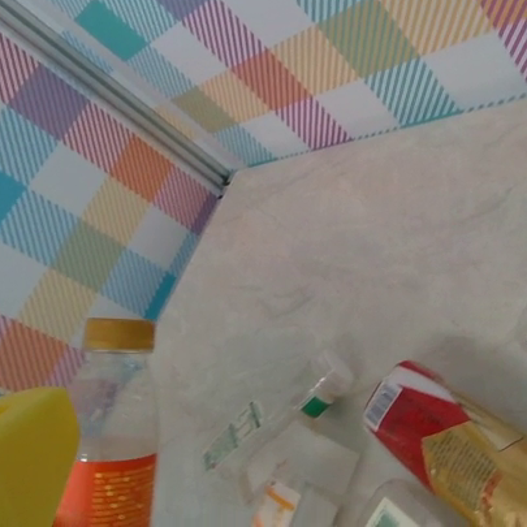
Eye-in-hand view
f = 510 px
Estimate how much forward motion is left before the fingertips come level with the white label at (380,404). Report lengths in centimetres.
About 19.4 cm, forward only.
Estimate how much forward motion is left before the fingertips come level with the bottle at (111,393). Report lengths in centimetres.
About 13.8 cm, forward only.
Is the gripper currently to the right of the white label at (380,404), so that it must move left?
no
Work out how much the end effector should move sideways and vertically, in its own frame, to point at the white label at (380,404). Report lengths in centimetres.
You'd move 3.9 cm right and 20.2 cm down.
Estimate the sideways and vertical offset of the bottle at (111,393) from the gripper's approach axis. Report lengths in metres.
Move 0.116 m left and 0.137 m down.
